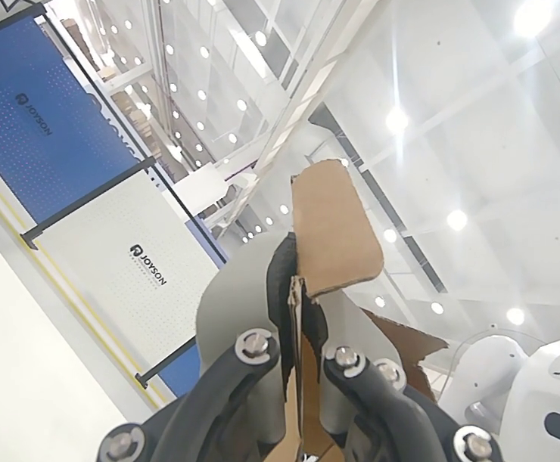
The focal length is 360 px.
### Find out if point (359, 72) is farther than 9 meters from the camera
no

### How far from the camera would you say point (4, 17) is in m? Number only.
2.96

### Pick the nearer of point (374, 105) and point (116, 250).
point (116, 250)

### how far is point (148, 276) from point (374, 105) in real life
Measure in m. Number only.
3.71

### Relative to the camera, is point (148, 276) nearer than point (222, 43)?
yes

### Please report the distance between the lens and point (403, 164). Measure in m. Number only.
5.16

